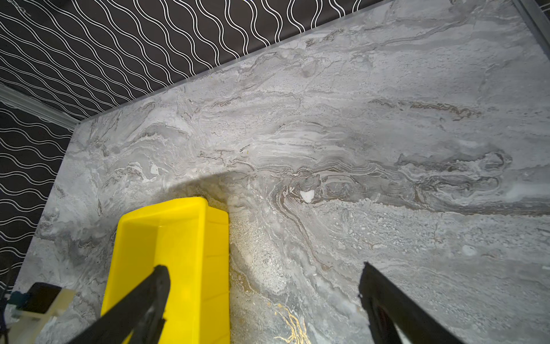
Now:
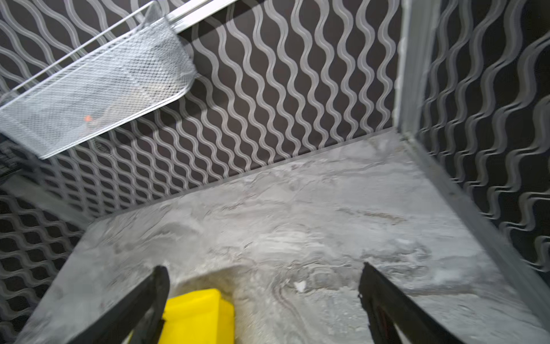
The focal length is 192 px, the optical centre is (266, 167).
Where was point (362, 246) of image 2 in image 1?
[400, 150]
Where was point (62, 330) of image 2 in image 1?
[70, 224]
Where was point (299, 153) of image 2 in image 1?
[321, 20]
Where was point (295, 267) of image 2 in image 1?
[302, 174]
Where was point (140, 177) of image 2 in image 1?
[108, 65]
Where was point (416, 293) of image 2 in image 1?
[471, 211]
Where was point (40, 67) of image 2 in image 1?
out of view
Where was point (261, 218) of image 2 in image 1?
[262, 115]
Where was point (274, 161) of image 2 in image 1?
[283, 36]
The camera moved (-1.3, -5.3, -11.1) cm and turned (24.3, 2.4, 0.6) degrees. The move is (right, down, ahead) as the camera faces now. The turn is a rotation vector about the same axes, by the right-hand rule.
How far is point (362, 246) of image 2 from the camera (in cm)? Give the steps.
Same point in image 1: (400, 150)
Lens distortion: small
Corrected for the turn = (400, 150) rotated by (-24.3, -2.4, -0.6) degrees = (395, 232)
Shift in x = 395 − 362 = 33 px
Pixels from centre = 395 − 266 = 129 px
Depth = (focal length × move right − pixels from centre × move ahead) ÷ shift = (192 × (-1.3) − 129 × (-11.1)) ÷ 33 = (-249.6 − (-1431.9)) ÷ 33 = 1182.3 ÷ 33 = 35.8 cm
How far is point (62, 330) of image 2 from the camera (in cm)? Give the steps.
Same point in image 1: (70, 224)
Lens distortion: small, but non-square pixels can throw off triangulation
Depth by eye ≈ 49.2 cm
